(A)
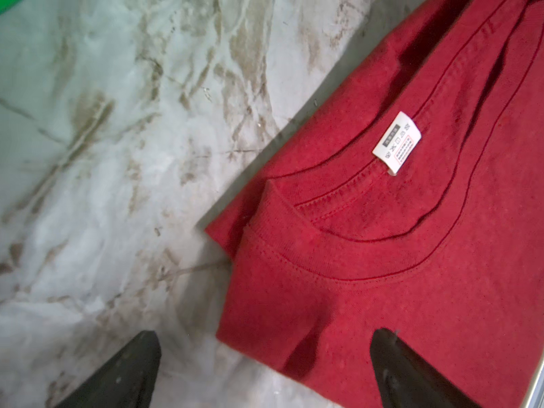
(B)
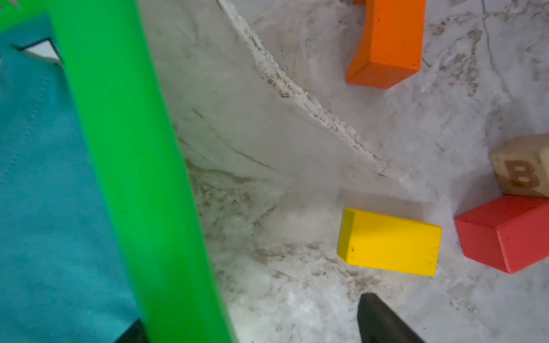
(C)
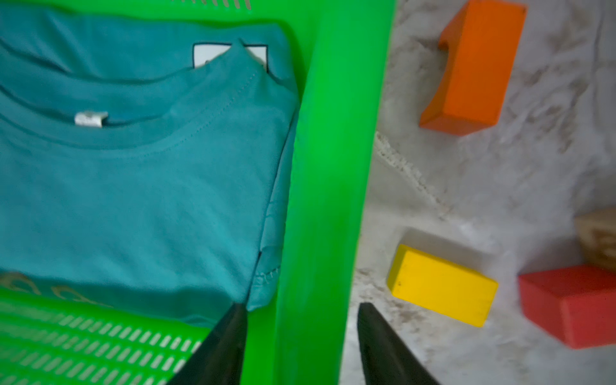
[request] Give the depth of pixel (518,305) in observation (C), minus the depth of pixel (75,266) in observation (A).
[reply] 58 millimeters
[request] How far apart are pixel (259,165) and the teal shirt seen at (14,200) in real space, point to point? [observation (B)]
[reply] ~124 millimeters
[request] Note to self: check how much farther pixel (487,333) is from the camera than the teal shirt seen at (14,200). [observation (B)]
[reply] ~56 millimeters
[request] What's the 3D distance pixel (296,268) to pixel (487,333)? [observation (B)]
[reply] ~148 millimeters
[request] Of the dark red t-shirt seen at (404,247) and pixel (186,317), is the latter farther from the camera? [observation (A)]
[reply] no
